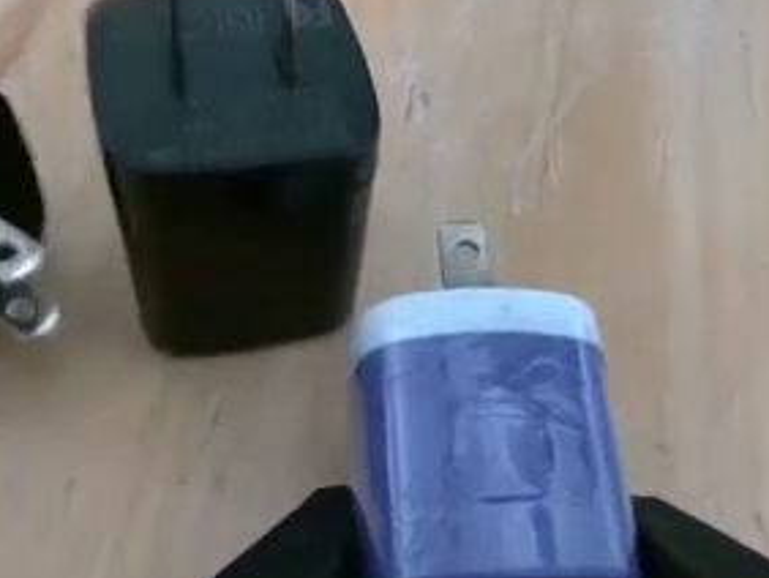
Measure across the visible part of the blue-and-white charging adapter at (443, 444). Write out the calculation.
True size ~ 2.7 cm
Edge pixels: (352, 453), (610, 430)
Apparent size = sqrt((610 - 352)**2 + (453 - 430)**2) = 259 px
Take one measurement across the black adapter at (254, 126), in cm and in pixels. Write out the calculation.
True size ~ 3.1 cm
Edge pixels: (105, 156), (375, 102)
Apparent size = sqrt((375 - 105)**2 + (156 - 102)**2) = 275 px
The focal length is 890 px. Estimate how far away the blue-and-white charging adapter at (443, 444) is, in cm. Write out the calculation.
Distance from the camera = focal length * true size / apparent size = 890 * 2.7 / 259 = 9.3 cm
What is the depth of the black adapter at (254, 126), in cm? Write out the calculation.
Distance from the camera = focal length * true size / apparent size = 890 * 3.1 / 275 = 10.0 cm
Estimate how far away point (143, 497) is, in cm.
11.4
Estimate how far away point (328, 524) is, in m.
0.093
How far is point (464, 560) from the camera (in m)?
0.085
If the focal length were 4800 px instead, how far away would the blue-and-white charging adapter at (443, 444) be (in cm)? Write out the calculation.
Distance from the camera = focal length * true size / apparent size = 4800 * 2.7 / 259 = 50.0 cm
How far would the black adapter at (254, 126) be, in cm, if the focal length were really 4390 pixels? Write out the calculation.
Distance from the camera = focal length * true size / apparent size = 4390 * 3.1 / 275 = 49.5 cm
